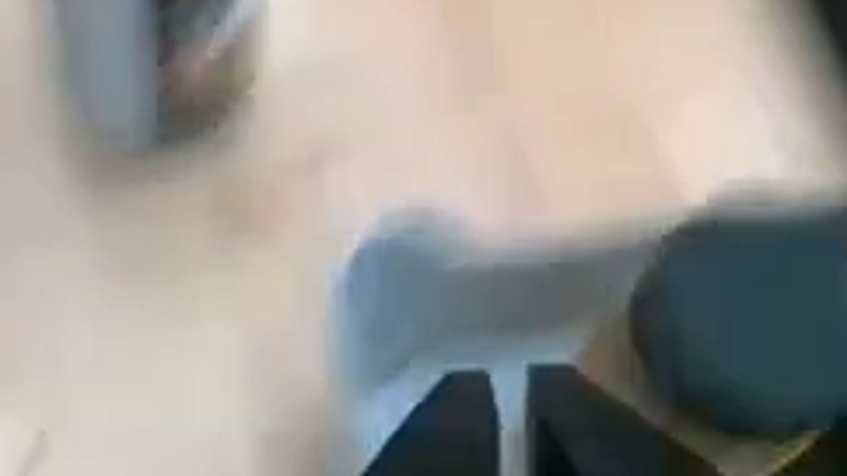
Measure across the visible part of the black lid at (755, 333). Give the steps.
Actual span ≈ 4.4 cm
Edge pixels: (752, 217), (758, 434)
Apparent span = sqrt((758 - 752)^2 + (434 - 217)^2) = 217 px
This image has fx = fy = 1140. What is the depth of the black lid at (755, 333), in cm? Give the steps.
Depth = focal length * actual span / apparent span = 1140 * 4.4 / 217 = 23.1 cm
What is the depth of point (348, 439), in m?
0.303
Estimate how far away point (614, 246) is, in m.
0.288
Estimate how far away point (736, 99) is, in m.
0.378
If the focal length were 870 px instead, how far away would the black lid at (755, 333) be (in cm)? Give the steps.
Depth = focal length * actual span / apparent span = 870 * 4.4 / 217 = 17.6 cm
